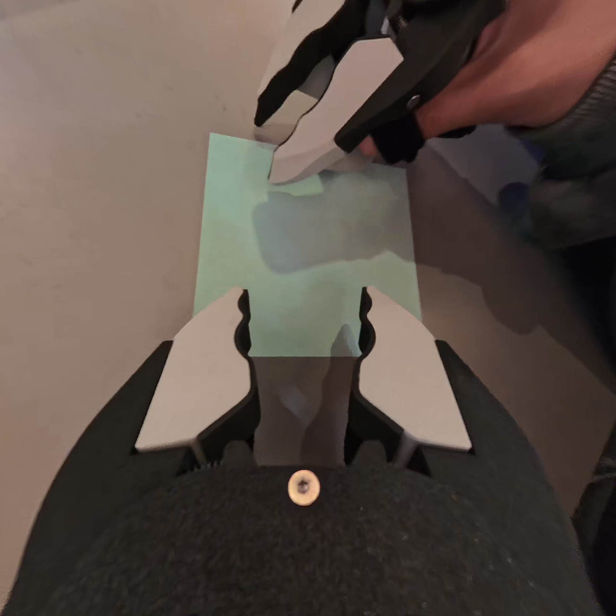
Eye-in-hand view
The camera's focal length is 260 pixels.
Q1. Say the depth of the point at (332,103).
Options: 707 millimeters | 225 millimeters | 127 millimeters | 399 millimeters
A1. 127 millimeters

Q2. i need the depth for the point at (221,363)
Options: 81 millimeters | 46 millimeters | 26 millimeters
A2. 81 millimeters

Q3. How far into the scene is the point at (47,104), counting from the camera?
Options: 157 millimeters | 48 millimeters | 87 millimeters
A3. 157 millimeters

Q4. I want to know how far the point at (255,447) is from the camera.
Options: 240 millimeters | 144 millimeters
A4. 144 millimeters

